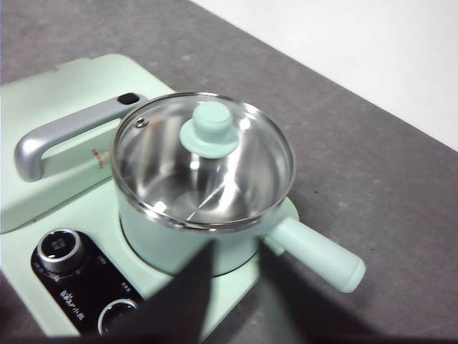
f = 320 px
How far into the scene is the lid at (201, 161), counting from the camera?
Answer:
25.9 cm or so.
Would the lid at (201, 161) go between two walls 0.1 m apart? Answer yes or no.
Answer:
No
